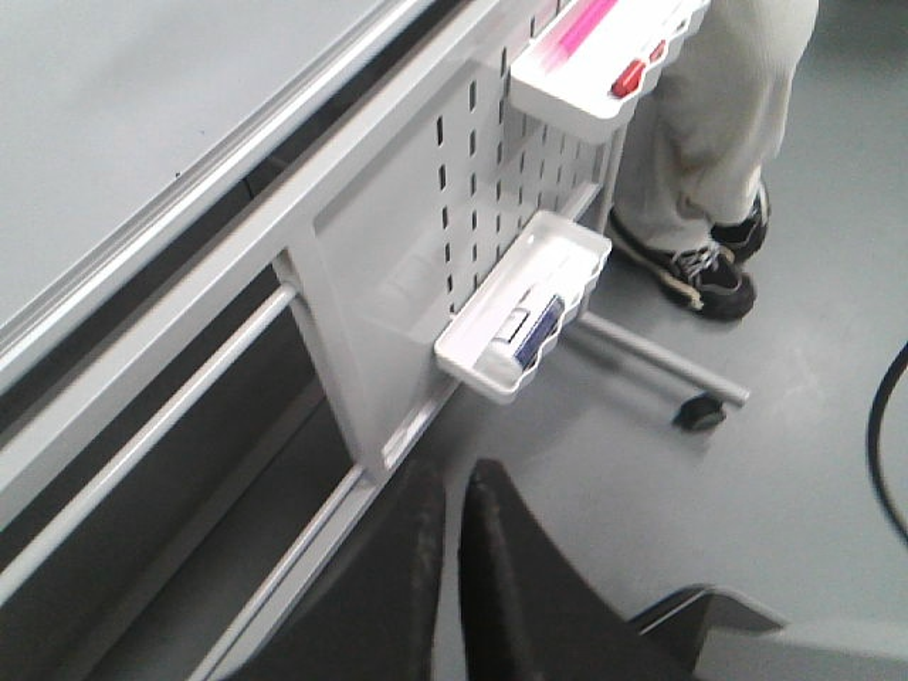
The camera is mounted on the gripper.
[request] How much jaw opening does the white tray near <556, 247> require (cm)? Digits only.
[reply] 8.9
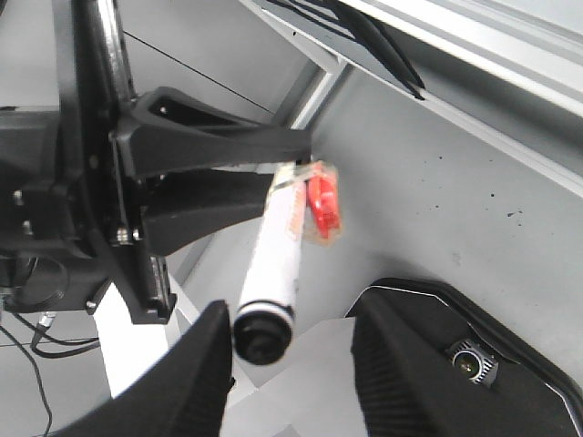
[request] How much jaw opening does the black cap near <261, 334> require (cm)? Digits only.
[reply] 1.4
